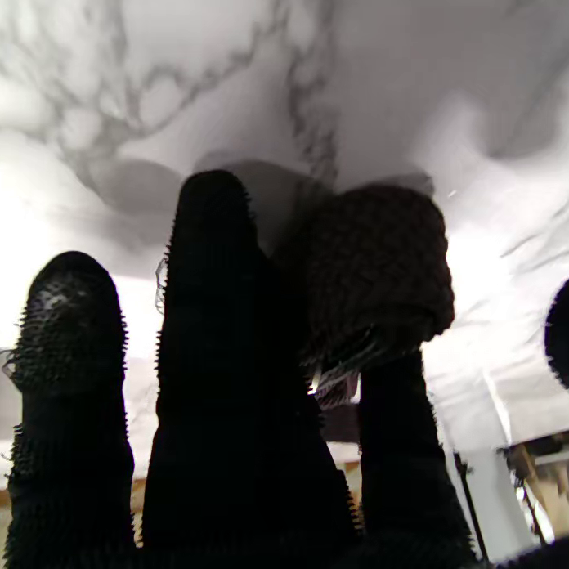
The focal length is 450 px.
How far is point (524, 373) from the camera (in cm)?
36.7
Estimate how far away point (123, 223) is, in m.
0.120
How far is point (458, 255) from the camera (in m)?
0.169
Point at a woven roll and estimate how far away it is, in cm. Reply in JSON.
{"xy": [373, 266], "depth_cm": 10.5}
